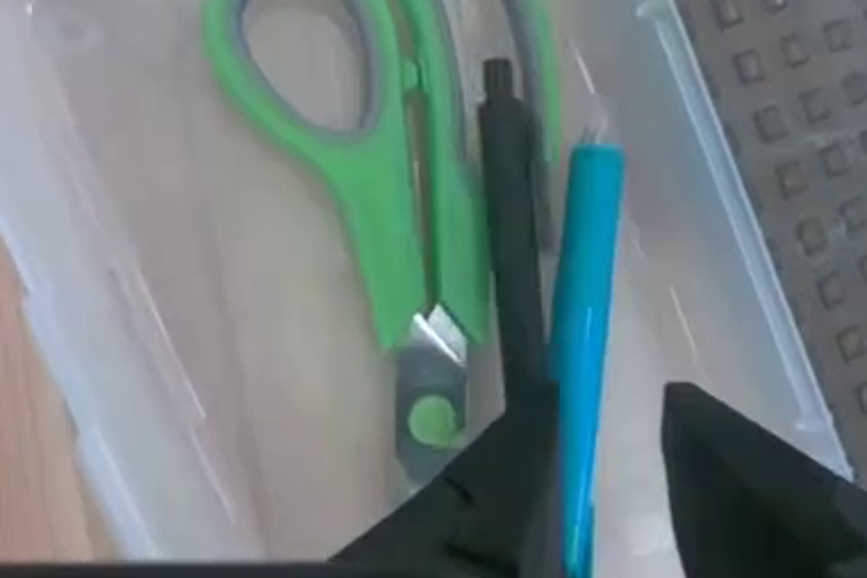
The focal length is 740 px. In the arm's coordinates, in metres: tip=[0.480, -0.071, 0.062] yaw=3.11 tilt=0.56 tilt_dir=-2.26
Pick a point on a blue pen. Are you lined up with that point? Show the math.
Blue pen: pixel (583, 326)
Where the gripper would land: (493, 387)
Error right in the image ≈ 0.018 m
Error up in the image ≈ 0.014 m
Image right, in the arm's axes = (cos(yaw), sin(yaw)) = (cos(3.11), sin(3.11)) = (-1.000, 0.032)
Image up, in the arm's axes = (-sin(yaw), cos(yaw)) = (-0.032, -1.000)
Move = error right × image right + error up × image up = 0.018 × (-1.000, 0.032) + 0.014 × (-0.032, -1.000) = (-0.018, -0.013) m
New position = tip + move = (0.480, -0.071) + (-0.018, -0.013) = (0.462, -0.084) m
Length of the move = √((-0.018)² + (-0.013)²) = 0.022 m
Lined up (within 0.02 m)? 0.022 ≥ 0.02, so no
